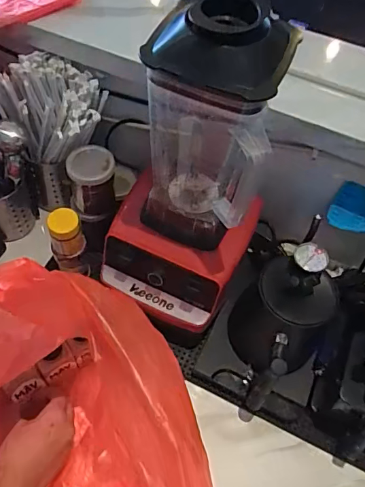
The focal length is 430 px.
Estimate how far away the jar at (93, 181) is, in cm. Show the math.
Edges: (90, 144), (90, 217)
True size ≈ 11.3 cm
Size in pixels = 217 − 144 = 73 px
Distance from the camera = focal length × true size ÷ size in pixels = 430 × 11.3 ÷ 73 = 66.6 cm
